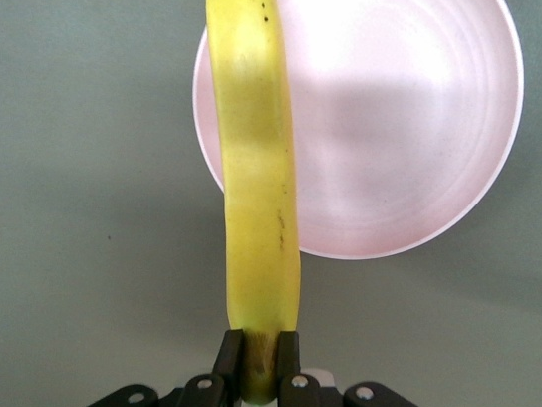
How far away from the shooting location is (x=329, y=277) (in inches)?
11.65

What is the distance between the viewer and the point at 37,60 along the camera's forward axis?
330 millimetres

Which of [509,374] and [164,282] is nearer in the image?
[509,374]

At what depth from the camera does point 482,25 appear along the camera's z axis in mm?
207

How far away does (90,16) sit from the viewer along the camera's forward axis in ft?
0.992

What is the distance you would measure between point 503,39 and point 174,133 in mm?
228

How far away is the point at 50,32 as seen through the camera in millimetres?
318

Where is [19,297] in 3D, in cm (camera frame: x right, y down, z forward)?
(-27.8, 10.4, 43.1)

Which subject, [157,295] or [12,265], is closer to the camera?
[157,295]

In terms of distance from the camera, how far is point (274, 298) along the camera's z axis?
0.477 feet

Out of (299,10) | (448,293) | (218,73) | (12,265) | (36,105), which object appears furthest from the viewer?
(12,265)

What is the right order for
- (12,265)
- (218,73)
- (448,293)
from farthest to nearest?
(12,265), (448,293), (218,73)

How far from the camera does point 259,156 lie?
0.137 meters

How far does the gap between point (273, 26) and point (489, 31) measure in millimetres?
144

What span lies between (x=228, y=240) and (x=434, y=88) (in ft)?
0.534

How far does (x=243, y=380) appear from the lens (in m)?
0.139

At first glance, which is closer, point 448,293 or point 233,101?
point 233,101

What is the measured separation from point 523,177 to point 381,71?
11.0 centimetres

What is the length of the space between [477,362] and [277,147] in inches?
9.70

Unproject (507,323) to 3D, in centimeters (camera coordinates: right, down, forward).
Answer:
(16.6, 8.4, 25.9)

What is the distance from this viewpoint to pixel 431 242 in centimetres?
26.1

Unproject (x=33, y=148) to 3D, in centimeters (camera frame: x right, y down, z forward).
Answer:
(-21.7, -5.0, 36.0)

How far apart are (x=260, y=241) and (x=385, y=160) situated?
14.0 centimetres
